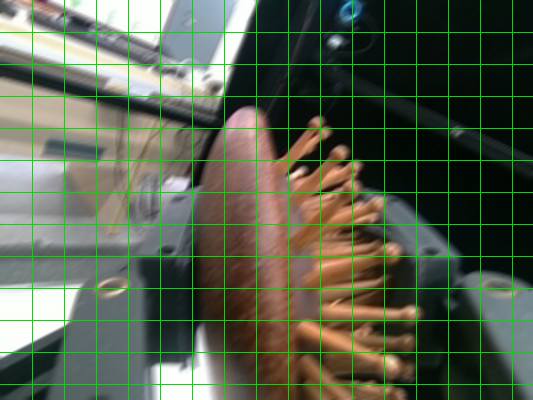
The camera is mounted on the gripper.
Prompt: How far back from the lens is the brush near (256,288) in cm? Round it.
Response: Roughly 7 cm

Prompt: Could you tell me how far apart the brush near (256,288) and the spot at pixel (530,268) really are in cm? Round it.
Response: Roughly 120 cm

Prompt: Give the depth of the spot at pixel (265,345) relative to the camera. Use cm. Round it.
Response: Roughly 7 cm

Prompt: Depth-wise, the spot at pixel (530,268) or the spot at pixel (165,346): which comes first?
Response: The spot at pixel (165,346)

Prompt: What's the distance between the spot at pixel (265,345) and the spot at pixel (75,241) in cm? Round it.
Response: Roughly 170 cm

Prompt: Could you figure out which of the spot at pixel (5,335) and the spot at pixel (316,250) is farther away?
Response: The spot at pixel (5,335)

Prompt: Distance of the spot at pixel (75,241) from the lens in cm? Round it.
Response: Roughly 157 cm

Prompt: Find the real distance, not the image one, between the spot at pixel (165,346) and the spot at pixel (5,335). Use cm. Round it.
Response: Roughly 41 cm

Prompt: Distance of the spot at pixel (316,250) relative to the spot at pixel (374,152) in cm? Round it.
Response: Roughly 132 cm

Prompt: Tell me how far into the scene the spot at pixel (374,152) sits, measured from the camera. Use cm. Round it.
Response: Roughly 136 cm

